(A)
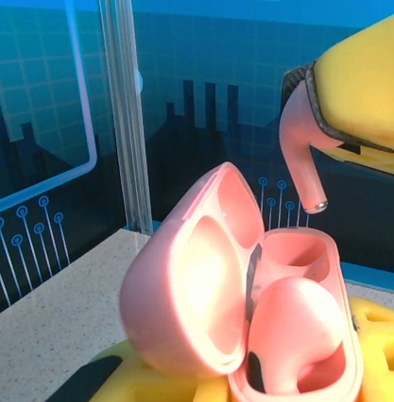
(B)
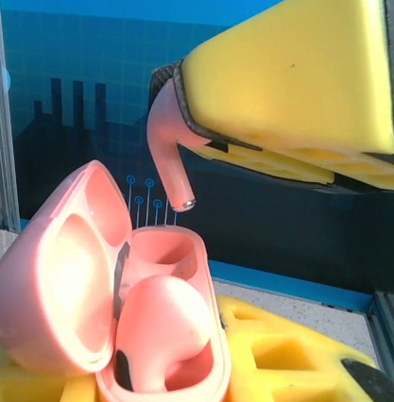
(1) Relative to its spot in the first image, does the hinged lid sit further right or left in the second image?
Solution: left
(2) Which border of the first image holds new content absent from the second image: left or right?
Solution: left
